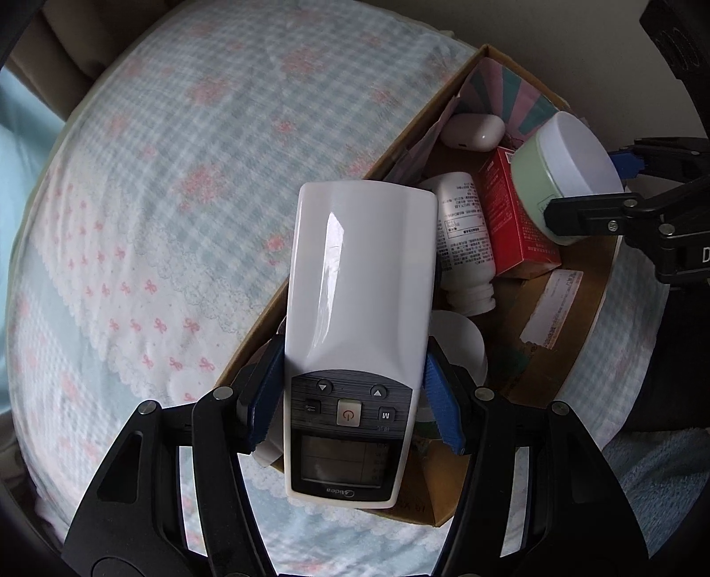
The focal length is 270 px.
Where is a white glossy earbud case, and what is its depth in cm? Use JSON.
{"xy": [473, 131], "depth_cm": 19.4}
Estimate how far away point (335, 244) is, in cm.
10.3
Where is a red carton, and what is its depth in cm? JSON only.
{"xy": [510, 222], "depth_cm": 17.9}
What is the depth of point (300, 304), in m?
0.103
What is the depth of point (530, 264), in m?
0.170
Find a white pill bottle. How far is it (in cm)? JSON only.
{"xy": [466, 239], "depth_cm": 18.2}
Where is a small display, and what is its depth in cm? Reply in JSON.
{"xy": [355, 319], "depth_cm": 10.2}
